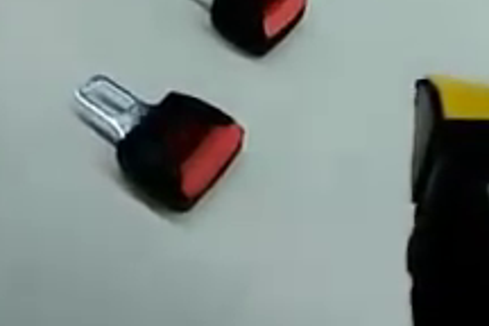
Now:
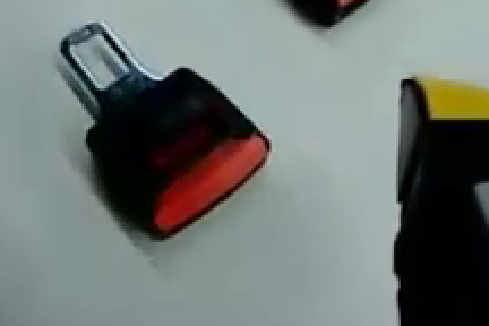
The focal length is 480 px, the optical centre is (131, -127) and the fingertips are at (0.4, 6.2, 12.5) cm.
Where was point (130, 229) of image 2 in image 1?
[158, 209]
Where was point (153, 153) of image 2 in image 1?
[170, 144]
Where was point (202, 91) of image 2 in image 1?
[191, 103]
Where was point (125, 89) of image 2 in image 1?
[132, 115]
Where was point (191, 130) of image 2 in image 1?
[190, 128]
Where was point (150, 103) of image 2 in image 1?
[155, 118]
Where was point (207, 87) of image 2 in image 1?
[193, 100]
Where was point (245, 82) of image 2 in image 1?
[212, 100]
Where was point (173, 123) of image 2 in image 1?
[178, 123]
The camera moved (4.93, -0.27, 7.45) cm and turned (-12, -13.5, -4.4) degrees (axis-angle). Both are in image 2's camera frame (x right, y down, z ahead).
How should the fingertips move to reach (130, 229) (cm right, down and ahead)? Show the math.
Match in image 1: (158, 209)
Lens distortion: large, but it has little effect on this depth
With the camera's turn undone = (158, 209) rotated by (12, 13.5, 4.4) degrees = (245, 90)
Disparity in y = 90 − 229 = -139 px
Pixels from centre = 90 − (-127) = 217 px
Depth = (focal length × move down − pixels from centre × move ahead) / disparity = (480 × (-0.27) − 217 × 7.45) / (-139) = (-129.6 − 1616.65) / (-139) = -1746.25 / (-139) = 12.6 cm
Right of the camera ≈ 0.0 cm
Down from the camera ≈ 11.7 cm
Offset = (right, down, depth) − fingertips = (0.0, 11.7, 12.6) − (0.4, 6.2, 12.5) = (-0.4, 5.5, 0.1) cm
Is that point where the fingertips would close? no
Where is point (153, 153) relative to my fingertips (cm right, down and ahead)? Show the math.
Match in image 1: (170, 144)
Lens distortion: too large to triangulate
Depth by eye ≈ 12.9 cm
Right of the camera ≈ 0.7 cm
Down from the camera ≈ 8.6 cm
Offset = (right, down, depth) − fingertips = (0.7, 8.6, 12.9) − (0.4, 6.2, 12.5) = (0.3, 2.4, 0.4) cm
Is that point where the fingertips would close? no
